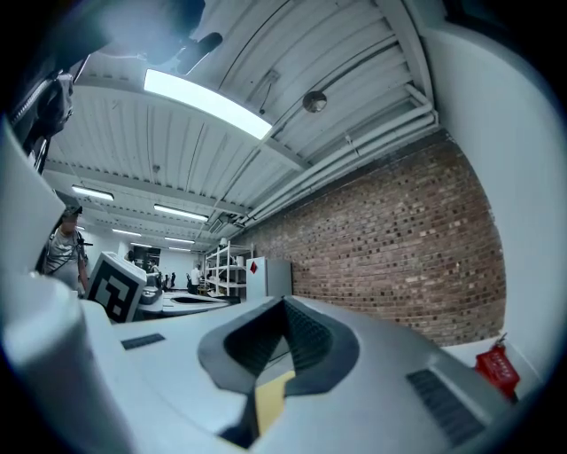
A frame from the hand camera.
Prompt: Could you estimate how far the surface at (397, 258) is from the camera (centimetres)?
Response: 109.1 centimetres

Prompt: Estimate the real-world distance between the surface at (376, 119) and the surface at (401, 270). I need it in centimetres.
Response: 171.5 centimetres

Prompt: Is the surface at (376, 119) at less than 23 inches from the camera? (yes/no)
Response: no

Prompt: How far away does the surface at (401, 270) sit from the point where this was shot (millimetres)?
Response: 1038 millimetres

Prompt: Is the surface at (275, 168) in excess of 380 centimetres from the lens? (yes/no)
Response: no

